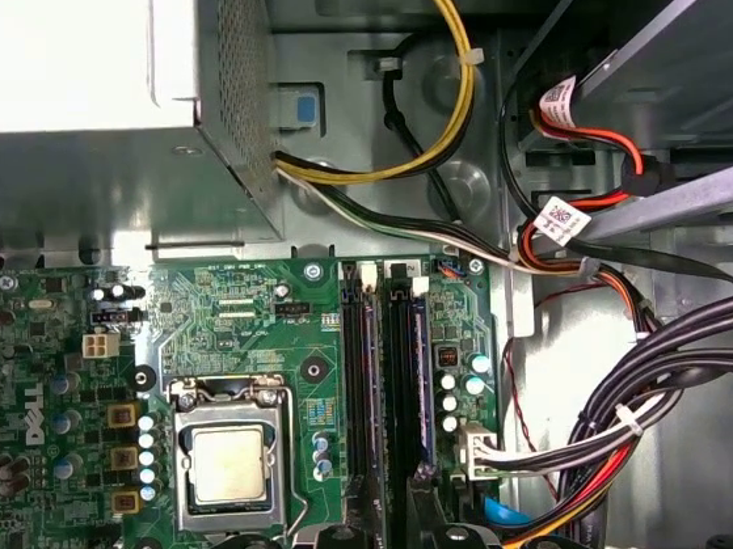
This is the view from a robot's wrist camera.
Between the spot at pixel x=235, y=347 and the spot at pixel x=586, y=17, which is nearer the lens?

The spot at pixel x=586, y=17.

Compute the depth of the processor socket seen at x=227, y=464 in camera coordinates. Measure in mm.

~217 millimeters.

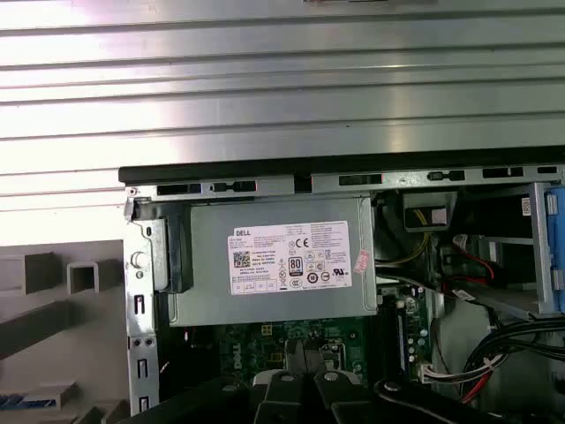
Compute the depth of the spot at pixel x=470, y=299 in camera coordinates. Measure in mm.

~293 millimeters.

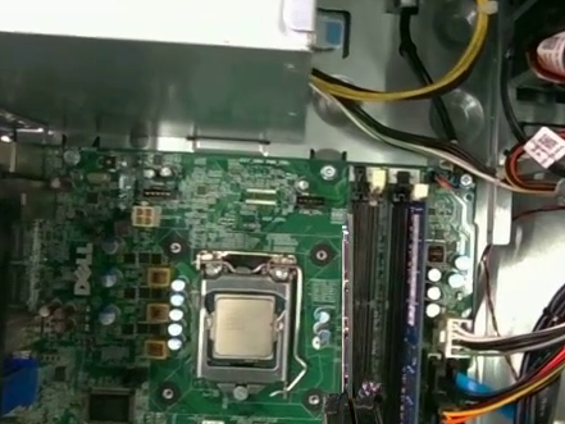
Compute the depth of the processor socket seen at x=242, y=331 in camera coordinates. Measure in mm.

~258 millimeters.

